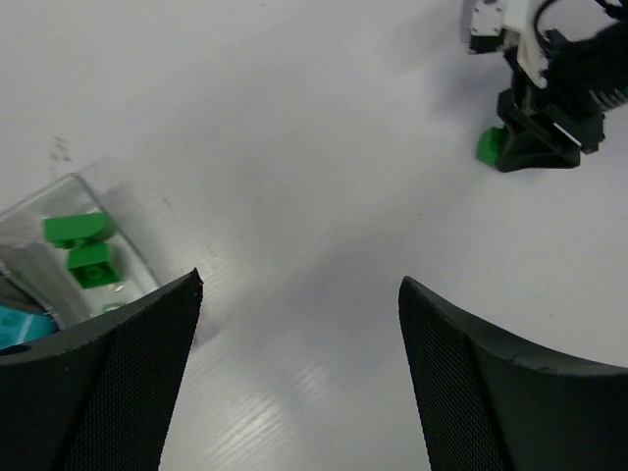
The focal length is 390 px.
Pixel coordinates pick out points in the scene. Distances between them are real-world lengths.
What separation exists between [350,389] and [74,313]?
0.256 meters

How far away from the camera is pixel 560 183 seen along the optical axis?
0.427 m

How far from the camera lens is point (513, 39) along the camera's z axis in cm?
27.9

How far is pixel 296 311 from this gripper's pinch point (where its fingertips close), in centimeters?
21.9

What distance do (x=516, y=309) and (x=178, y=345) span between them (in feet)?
1.242

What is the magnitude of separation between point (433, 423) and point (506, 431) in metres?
0.044

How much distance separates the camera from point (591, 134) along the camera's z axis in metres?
0.305

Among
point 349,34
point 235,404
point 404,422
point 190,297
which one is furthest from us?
point 349,34

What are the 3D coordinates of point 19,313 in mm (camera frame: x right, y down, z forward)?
(-223, 57, 288)

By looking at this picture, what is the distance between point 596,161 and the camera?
1.437 ft

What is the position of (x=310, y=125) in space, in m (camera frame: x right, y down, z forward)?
(-0.002, -0.113, 0.384)

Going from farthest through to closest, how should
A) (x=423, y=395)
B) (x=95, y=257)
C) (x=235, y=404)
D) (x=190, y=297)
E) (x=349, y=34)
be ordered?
(x=349, y=34), (x=235, y=404), (x=95, y=257), (x=190, y=297), (x=423, y=395)

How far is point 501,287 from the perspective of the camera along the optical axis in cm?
40.1

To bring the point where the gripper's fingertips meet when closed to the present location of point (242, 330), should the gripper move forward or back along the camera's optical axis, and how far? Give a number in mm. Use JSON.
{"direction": "forward", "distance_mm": 202}

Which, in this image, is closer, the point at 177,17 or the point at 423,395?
the point at 423,395

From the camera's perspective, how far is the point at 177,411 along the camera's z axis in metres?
0.335

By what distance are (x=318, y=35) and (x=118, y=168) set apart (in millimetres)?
240

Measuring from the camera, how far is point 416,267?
15.23 inches

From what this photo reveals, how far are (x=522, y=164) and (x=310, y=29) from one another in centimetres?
25.2

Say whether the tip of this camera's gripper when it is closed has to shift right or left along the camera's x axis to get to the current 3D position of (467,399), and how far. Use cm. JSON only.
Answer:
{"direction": "right", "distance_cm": 3.9}

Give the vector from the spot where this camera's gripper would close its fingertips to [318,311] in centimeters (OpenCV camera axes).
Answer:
(1.1, 5.2, 21.6)

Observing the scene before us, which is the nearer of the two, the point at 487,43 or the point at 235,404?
the point at 487,43

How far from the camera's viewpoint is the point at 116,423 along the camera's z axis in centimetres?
8.8

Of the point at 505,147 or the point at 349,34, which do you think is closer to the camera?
the point at 505,147

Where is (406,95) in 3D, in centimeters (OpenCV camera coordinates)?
(10.0, -15.1, 40.6)

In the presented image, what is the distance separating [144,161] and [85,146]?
0.173 feet

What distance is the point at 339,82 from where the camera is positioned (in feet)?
1.294
